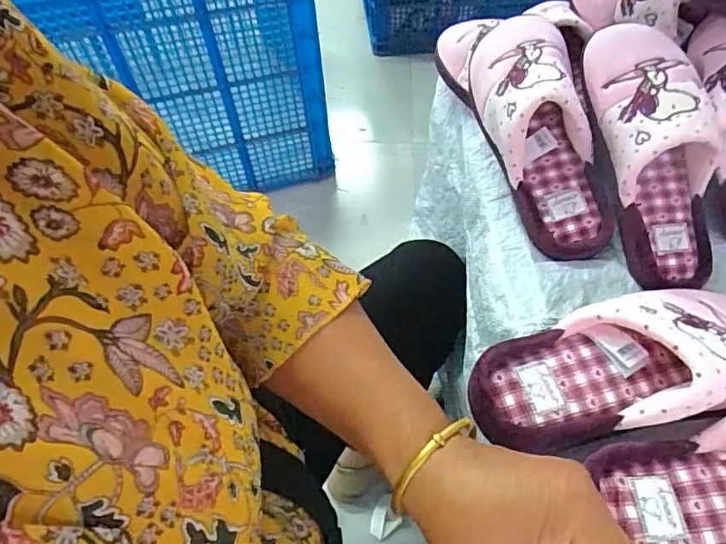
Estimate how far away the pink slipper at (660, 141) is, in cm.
45.0
